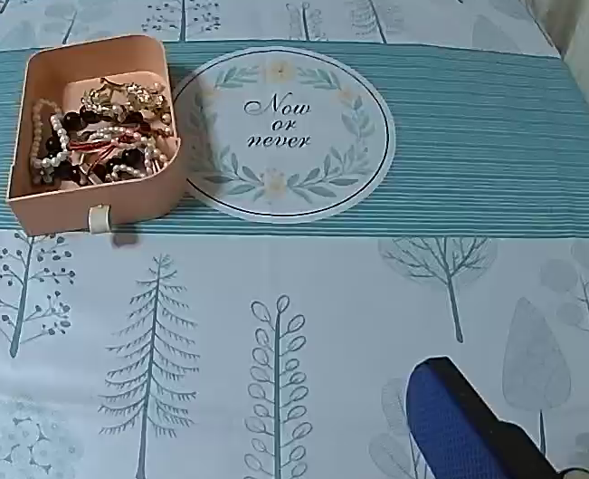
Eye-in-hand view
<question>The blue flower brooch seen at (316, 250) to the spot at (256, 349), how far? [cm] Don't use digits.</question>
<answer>blue flower brooch not found</answer>
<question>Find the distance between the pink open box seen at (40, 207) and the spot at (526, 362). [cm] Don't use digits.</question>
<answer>thirty-seven centimetres</answer>
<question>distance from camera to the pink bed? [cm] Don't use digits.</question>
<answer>not in frame</answer>
